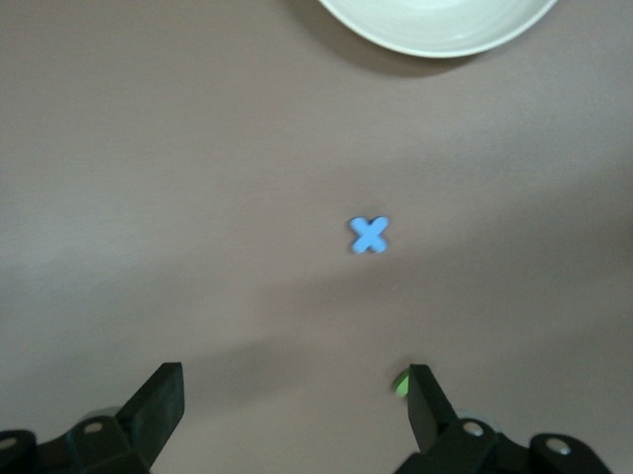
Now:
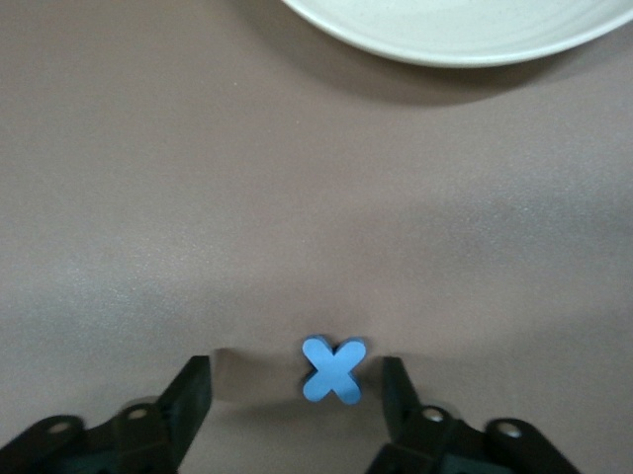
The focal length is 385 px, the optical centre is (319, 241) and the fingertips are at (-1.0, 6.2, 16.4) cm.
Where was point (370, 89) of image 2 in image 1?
[379, 66]
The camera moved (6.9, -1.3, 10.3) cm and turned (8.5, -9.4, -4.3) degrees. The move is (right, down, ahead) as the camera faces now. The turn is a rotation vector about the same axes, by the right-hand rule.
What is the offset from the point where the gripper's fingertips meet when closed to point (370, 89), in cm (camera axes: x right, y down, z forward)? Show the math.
Same point in image 1: (379, 66)
Lens distortion: small
With the camera's turn undone = (379, 66) rotated by (-8.5, 9.4, 4.3) degrees = (452, 133)
Parallax in x = 452 - 370 = 82 px
Pixels from centre = 452 - 319 = 133 px
Depth = (focal length * move right - pixels from centre * move ahead) / parallax = (385 * 6.9 - 133 * 10.3) / 82 = (2656.5 - 1369.9) / 82 = 1286.6 / 82 = 15.7 cm
Right of the camera = (x - centre x) * depth / focal length = (370 - 319) * 15.7 / 385 = 2.1 cm
Down from the camera = (y - centre y) * depth / focal length = (89 - 241) * 15.7 / 385 = -6.2 cm
Offset = (right, down, depth) - fingertips = (2.1, -6.2, 15.7) - (-1.0, 6.2, 16.4) = (3.1, -12.4, -0.7) cm
Would the fingertips close on that exact spot? no
